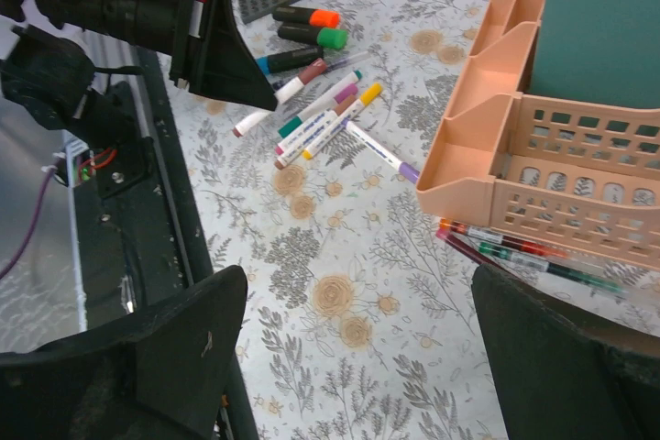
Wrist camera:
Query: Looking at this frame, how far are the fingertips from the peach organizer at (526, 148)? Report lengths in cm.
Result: Approx. 28.6 centimetres
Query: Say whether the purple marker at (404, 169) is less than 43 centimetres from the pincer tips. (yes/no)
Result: Yes
